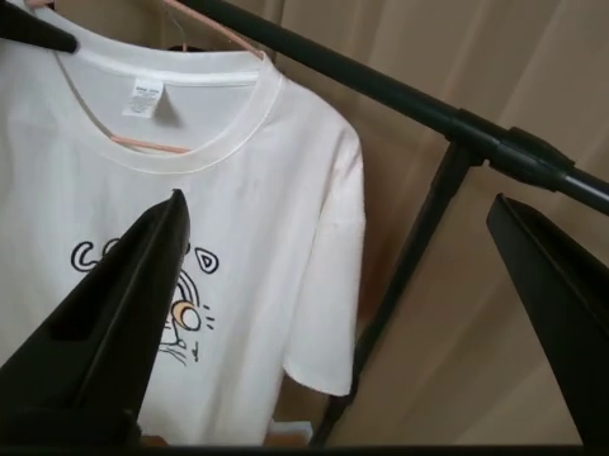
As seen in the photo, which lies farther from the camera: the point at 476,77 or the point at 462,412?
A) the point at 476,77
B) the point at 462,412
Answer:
B
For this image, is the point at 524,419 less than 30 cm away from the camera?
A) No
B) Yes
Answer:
A
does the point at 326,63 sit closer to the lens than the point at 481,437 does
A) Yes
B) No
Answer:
A
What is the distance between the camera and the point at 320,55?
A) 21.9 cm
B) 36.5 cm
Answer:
B
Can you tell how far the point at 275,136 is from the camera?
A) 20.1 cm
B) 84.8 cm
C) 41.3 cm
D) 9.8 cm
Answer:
C
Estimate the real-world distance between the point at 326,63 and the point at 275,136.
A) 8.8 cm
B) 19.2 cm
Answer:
A
